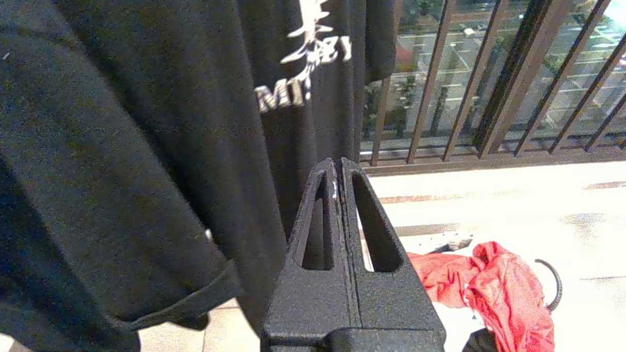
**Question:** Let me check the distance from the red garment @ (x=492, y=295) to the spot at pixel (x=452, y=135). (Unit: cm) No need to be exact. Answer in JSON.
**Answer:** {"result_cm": 53}

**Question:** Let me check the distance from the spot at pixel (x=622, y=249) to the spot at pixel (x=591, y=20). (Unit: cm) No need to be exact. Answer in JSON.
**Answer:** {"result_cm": 91}

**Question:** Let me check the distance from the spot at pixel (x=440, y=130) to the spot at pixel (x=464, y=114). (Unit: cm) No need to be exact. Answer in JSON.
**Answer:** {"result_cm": 9}

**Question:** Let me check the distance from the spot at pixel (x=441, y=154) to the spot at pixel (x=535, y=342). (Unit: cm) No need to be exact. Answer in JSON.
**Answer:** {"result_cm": 63}

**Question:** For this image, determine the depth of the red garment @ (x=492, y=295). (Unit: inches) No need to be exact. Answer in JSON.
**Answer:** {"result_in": 31}

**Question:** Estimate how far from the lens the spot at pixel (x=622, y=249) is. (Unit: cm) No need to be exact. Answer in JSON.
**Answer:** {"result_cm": 131}

